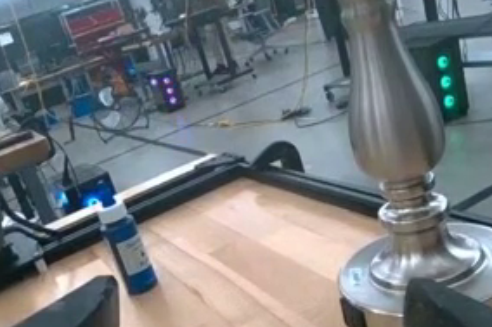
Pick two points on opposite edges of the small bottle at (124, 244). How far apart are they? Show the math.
Physical span ≈ 9.5 cm
Edges: (110, 206), (143, 291)
Apparent span = √((143 − 110)² + (291 − 206)²) = 91 px
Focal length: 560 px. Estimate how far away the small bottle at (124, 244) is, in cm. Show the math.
Distance from the camera = focal length × physical span / apparent span = 560 × 9.5 / 91 = 58.5 cm
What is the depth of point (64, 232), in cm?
77.3
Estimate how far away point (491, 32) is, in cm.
296.4
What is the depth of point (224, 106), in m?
4.213
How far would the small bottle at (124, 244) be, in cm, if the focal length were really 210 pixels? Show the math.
Distance from the camera = focal length × physical span / apparent span = 210 × 9.5 / 91 = 21.9 cm
